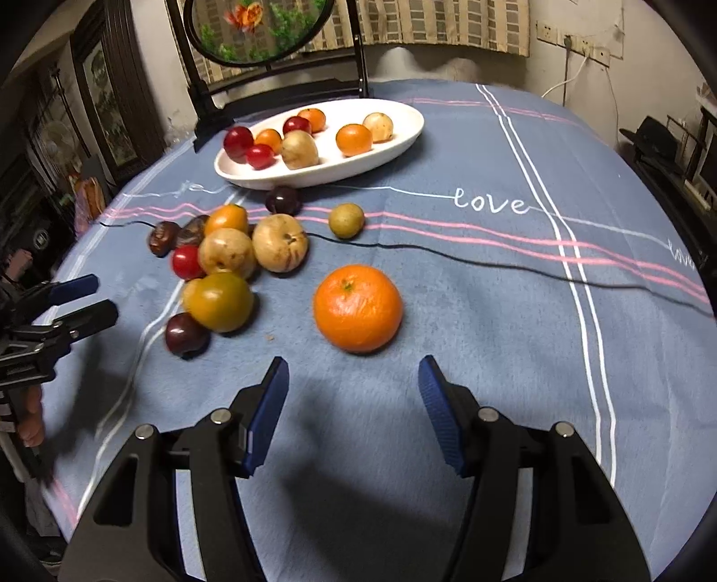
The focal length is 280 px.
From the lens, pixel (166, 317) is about 18.8 centimetres away.
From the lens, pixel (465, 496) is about 9.3 centimetres away.
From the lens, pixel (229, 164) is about 29.4 centimetres away.
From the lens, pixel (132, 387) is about 14.9 centimetres away.
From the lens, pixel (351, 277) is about 13.8 centimetres away.
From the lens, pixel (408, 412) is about 12.5 centimetres away.
